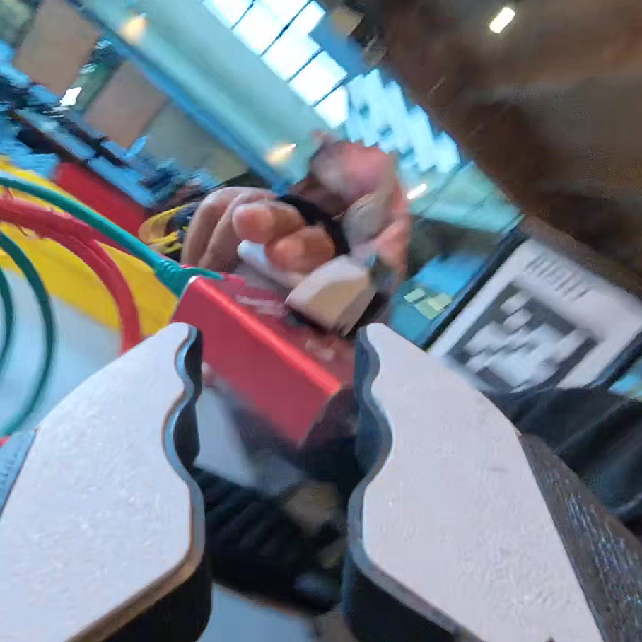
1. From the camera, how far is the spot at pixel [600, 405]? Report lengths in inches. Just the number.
18.9
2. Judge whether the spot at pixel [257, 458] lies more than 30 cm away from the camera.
Yes.
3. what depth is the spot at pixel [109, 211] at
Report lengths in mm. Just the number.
1481
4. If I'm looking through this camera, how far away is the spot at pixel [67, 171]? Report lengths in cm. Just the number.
146.7
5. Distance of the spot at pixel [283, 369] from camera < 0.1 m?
No.
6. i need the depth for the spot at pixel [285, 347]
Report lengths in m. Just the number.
0.169
